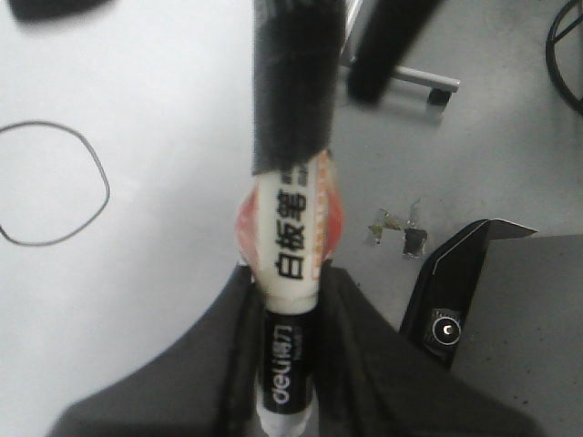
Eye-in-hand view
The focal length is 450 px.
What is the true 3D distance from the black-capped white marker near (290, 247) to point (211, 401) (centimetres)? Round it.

about 5 cm

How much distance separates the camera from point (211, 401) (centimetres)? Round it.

about 6 cm

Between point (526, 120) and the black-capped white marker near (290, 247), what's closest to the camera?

the black-capped white marker near (290, 247)

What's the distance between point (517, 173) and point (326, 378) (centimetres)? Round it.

about 133 cm

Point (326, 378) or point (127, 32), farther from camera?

point (127, 32)

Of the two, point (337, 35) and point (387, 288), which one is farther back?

point (387, 288)

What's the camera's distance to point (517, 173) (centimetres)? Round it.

about 127 cm

